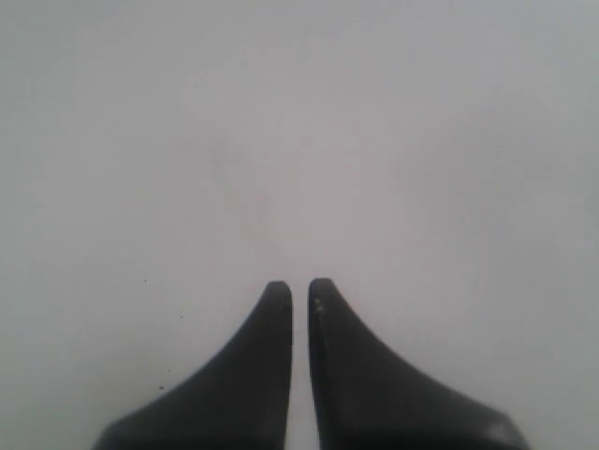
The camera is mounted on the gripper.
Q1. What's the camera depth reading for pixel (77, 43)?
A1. 0.372 metres

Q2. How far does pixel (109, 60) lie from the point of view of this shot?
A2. 0.367 metres

